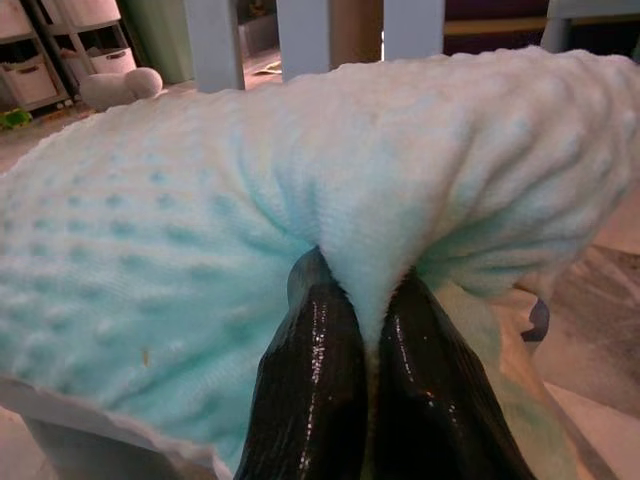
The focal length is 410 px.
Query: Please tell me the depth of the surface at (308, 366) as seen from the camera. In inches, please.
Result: 2.4in.
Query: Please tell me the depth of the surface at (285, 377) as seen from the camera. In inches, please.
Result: 2.4in.
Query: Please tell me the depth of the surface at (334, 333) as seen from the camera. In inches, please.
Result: 2.6in.
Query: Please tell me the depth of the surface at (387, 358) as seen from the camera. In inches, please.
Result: 2.6in.
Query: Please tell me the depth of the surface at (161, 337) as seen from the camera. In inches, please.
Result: 4.4in.
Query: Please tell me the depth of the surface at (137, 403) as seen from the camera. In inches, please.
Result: 4.6in.
